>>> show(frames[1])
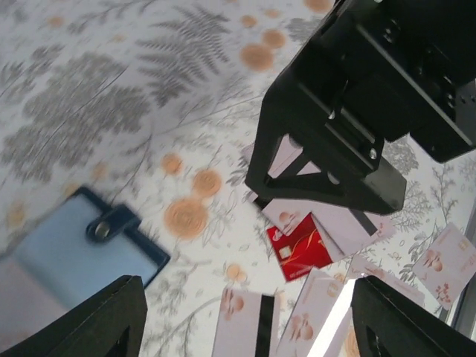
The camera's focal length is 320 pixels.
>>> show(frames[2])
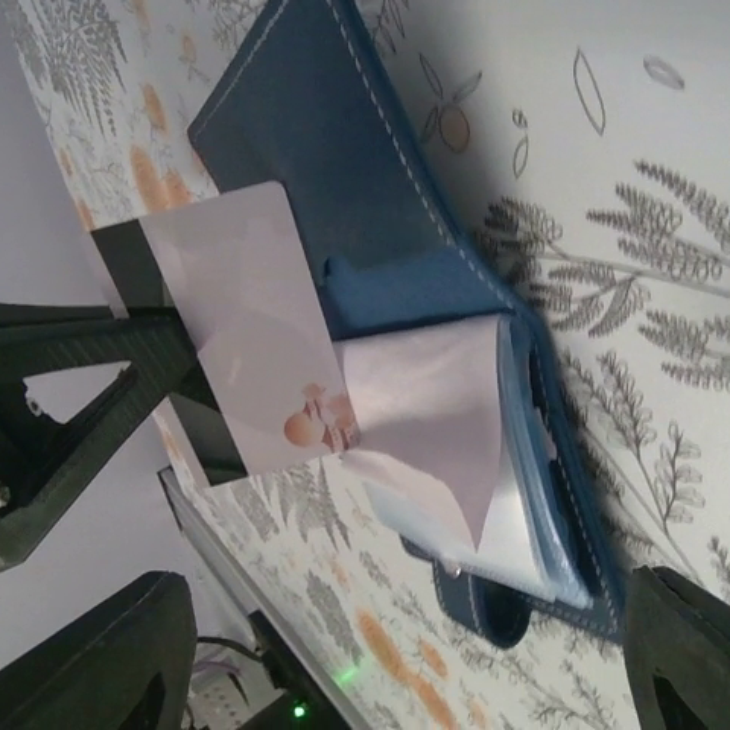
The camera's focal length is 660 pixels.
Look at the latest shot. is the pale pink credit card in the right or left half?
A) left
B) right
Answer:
A
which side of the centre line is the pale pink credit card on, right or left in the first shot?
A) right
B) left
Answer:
A
